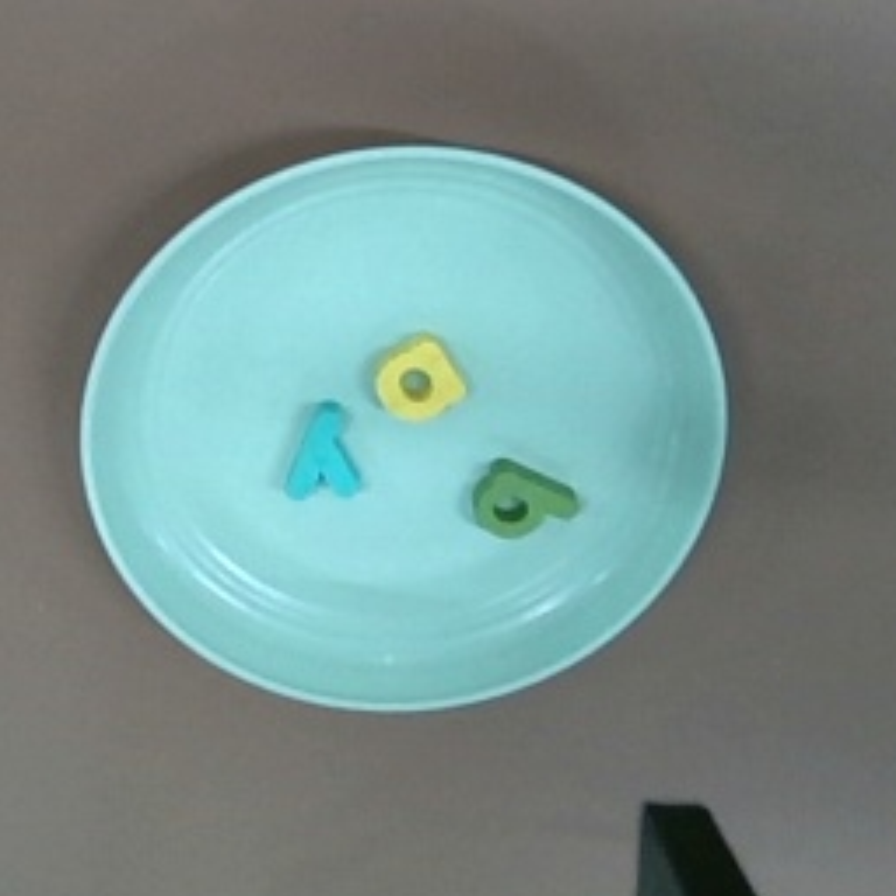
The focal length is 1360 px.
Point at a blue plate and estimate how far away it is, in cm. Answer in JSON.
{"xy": [376, 603], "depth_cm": 46.5}
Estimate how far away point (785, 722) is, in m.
0.495
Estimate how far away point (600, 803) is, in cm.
50.8
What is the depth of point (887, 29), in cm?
39.2
